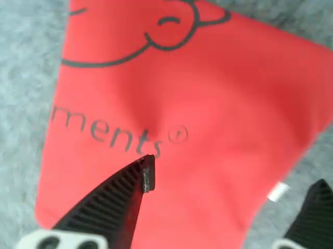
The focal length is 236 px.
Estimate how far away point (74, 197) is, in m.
0.22
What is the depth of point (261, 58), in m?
0.15
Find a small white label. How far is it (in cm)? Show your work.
Location: (278, 192)
Opposite edges: (270, 200), (285, 184)
Apparent size = √((285 - 270)² + (200 - 184)²) = 22 px
Physical size ≈ 1.9 cm
Depth = focal length · physical size / apparent size = 236 · 1.9 / 22 = 20.4 cm
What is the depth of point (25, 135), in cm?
19.9
